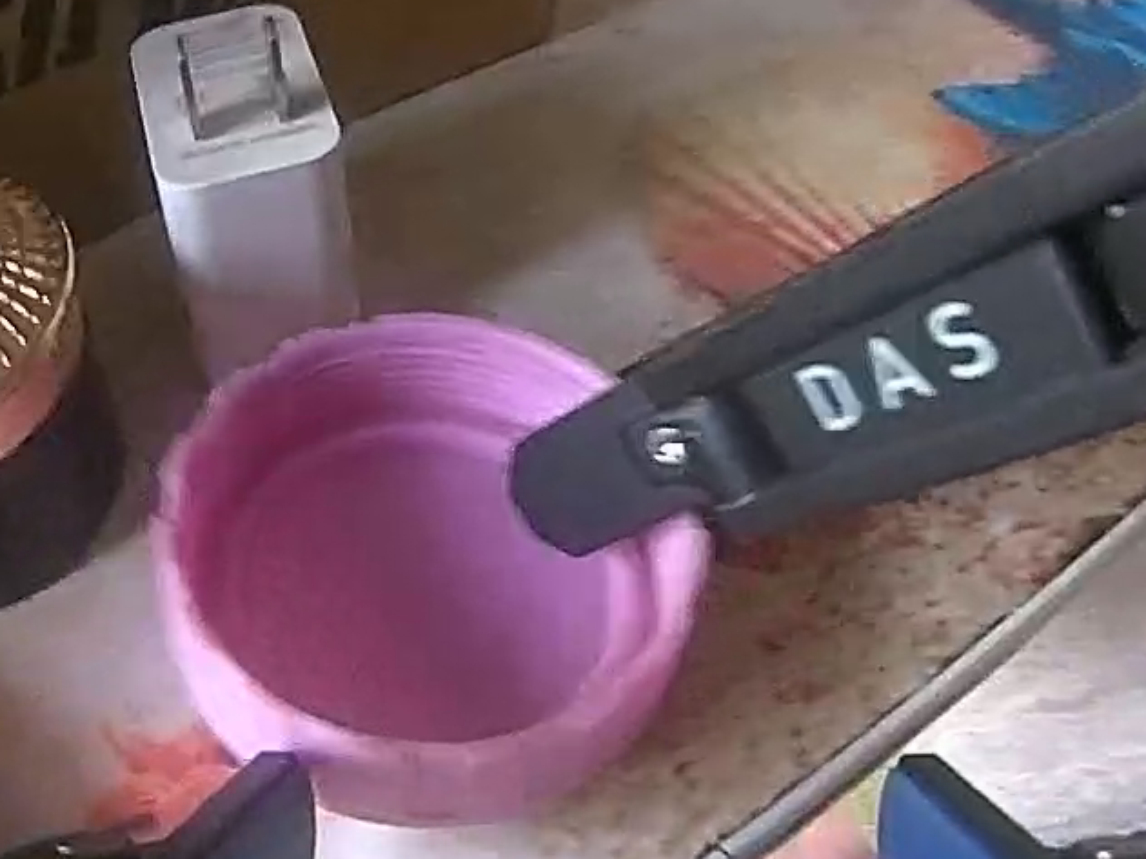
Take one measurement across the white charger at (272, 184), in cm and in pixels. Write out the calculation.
Physical size ≈ 2.8 cm
Edge pixels: (161, 212), (346, 166)
Size in pixels = √((346 - 161)² + (212 - 166)²) = 191 px
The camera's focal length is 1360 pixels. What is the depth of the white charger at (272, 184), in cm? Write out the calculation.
Distance = focal length × physical size / size in pixels = 1360 × 2.8 / 191 = 19.9 cm
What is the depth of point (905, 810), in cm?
12.3
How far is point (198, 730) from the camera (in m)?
0.188
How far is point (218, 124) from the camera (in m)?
0.195
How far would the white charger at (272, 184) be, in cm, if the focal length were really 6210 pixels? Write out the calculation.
Distance = focal length × physical size / size in pixels = 6210 × 2.8 / 191 = 91.0 cm
